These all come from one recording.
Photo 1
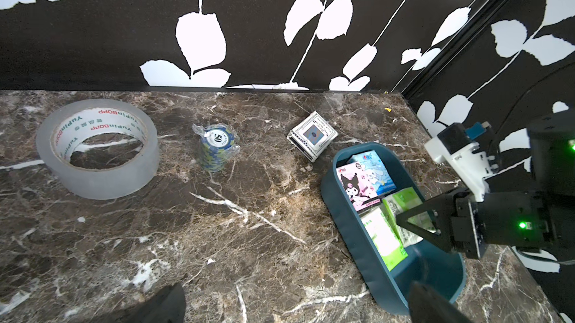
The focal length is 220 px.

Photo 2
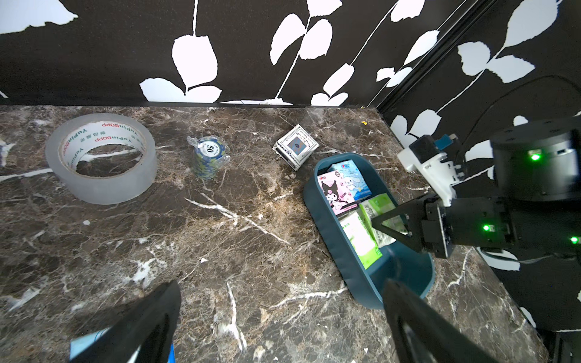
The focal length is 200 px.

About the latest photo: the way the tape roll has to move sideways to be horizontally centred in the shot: right.
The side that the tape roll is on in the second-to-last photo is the left.
